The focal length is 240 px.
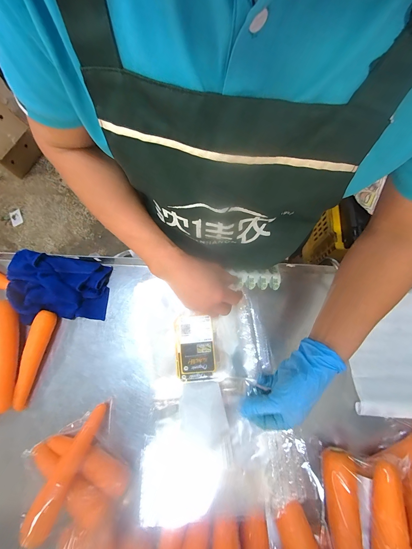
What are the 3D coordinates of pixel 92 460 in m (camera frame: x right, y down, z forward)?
(-0.186, 0.304, 0.397)

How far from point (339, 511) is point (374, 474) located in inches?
2.88

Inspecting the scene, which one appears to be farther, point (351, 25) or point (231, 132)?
point (231, 132)

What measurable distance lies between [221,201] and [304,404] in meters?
0.26

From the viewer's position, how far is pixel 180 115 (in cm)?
18.6

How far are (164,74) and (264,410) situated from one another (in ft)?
1.18

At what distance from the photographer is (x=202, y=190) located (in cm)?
24.8

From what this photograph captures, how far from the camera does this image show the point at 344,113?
17.6 cm

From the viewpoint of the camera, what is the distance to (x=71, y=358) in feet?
1.54

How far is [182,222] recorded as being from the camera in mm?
308

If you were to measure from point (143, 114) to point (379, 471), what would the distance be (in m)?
0.52

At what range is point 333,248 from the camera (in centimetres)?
56.9

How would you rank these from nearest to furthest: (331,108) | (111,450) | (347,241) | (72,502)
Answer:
(331,108), (72,502), (111,450), (347,241)

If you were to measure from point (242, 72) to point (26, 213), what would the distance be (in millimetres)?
1730

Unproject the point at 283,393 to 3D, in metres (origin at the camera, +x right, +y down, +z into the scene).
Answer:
(0.097, 0.149, 0.304)

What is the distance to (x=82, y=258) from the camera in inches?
19.04

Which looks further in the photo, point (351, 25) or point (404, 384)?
point (404, 384)

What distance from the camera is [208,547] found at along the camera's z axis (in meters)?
0.34

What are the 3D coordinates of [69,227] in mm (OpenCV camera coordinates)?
(-810, -276, 1440)

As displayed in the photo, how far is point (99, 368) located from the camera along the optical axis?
462mm

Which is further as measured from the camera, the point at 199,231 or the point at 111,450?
the point at 111,450

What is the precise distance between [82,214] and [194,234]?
1309 millimetres

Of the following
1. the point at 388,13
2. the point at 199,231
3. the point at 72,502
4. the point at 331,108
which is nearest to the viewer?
the point at 388,13
